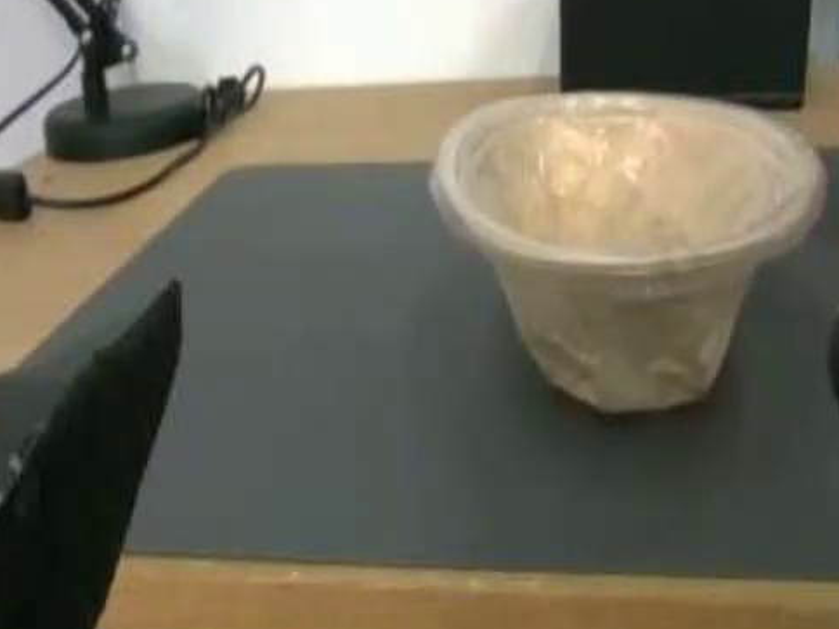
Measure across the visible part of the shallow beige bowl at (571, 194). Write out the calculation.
Real size ~ 13.5 cm
Opposite edges: (457, 123), (742, 301)
Size in pixels = sqrt((742 - 457)**2 + (301 - 123)**2) = 336 px
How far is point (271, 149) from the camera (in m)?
0.696
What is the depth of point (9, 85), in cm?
91.3
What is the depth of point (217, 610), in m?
0.288
